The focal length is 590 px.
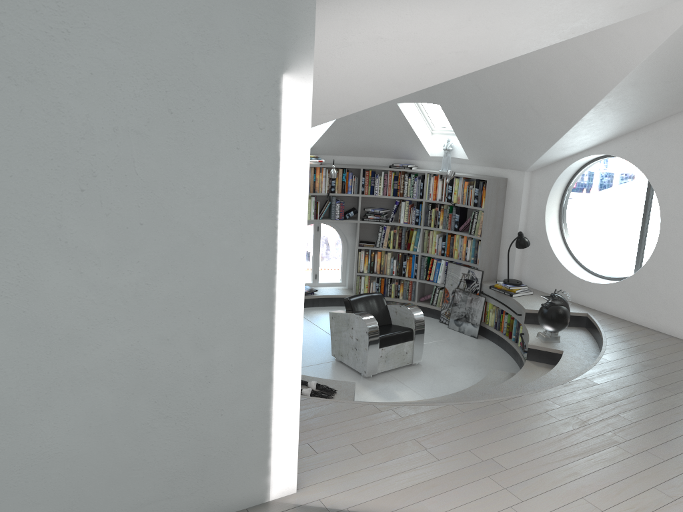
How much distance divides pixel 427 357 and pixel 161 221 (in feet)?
16.4

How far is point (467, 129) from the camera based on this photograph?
23.5 ft

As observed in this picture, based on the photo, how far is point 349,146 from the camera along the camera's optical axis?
831 centimetres

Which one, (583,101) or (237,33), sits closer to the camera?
(237,33)

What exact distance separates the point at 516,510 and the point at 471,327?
4612mm

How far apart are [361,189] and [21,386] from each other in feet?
20.7

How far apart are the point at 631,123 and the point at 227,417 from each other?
16.6ft

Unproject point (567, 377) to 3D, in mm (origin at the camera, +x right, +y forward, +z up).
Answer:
(2044, 5337, -1259)

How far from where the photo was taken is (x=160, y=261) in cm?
259

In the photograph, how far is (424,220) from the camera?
27.1 feet

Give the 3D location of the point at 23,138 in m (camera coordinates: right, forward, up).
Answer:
(-1.20, 2.23, 0.38)

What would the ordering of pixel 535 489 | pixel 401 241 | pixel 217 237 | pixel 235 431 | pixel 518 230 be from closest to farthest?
1. pixel 217 237
2. pixel 235 431
3. pixel 535 489
4. pixel 518 230
5. pixel 401 241

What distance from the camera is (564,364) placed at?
5638 millimetres

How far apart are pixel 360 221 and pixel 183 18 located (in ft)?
20.0

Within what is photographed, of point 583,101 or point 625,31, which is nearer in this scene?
point 625,31

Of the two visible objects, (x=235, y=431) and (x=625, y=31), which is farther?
(x=625, y=31)

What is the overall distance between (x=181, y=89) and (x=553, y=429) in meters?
3.28

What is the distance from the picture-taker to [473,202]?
25.5 ft

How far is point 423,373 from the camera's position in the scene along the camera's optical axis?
651 centimetres

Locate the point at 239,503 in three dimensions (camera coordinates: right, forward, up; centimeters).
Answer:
(-53, 306, -137)

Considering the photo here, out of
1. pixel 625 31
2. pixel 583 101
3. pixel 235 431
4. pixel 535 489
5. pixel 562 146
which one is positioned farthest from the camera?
pixel 562 146

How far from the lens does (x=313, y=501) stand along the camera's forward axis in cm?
317

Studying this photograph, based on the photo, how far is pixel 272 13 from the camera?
2.63m
